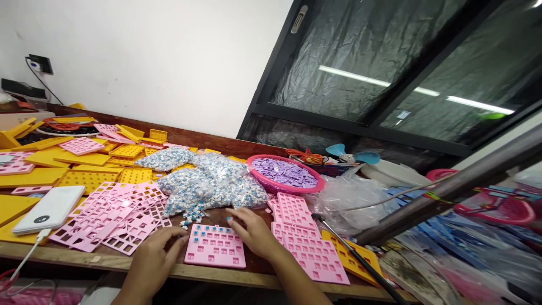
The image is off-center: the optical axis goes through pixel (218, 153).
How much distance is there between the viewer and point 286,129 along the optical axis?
92.5 centimetres

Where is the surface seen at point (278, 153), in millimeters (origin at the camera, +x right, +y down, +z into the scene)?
(403, 2, 903)

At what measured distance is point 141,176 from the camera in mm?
524

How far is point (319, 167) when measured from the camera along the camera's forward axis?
2.378 feet

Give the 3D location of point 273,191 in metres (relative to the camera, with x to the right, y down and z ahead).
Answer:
(0.228, 0.212, 0.558)

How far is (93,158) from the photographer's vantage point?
0.542 m

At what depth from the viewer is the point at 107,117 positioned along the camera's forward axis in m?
0.769

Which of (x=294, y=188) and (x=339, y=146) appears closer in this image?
(x=294, y=188)

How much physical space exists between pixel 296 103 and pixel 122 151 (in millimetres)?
1033

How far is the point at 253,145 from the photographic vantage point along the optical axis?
845mm

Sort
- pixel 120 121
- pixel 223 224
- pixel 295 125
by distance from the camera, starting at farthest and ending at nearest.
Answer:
pixel 295 125
pixel 120 121
pixel 223 224

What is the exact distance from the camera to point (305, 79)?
760mm

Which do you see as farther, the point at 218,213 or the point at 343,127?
the point at 343,127

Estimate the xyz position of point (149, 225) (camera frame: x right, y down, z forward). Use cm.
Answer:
(-18.3, 25.5, 35.4)

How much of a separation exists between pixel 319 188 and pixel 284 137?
52.1 cm

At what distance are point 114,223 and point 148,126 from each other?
27.53 inches

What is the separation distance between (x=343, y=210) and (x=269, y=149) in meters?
0.526

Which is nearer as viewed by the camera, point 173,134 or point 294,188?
point 294,188

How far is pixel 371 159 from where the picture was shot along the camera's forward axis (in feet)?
2.393

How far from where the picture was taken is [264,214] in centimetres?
48.4

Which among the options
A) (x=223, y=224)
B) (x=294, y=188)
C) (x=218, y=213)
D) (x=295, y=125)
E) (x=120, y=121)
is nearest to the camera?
(x=223, y=224)

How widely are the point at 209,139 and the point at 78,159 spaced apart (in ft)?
1.943

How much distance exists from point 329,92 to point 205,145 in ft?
2.730
